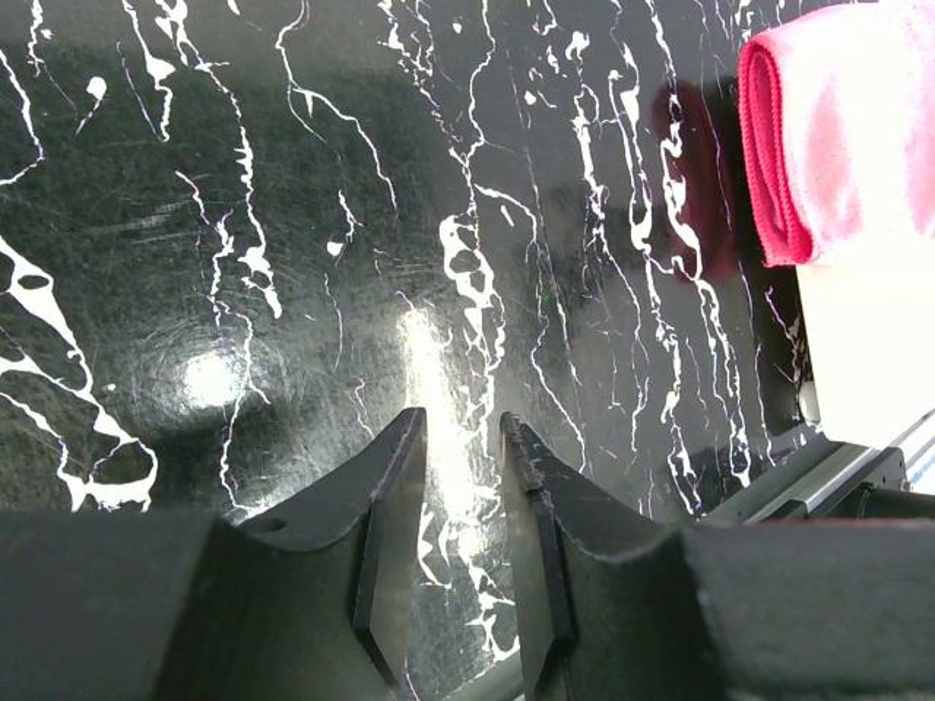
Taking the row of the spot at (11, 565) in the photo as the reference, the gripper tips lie above it.
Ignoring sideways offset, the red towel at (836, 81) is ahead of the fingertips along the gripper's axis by 11.1 inches.
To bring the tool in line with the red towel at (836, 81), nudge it right.
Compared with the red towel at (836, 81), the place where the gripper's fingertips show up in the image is lower.
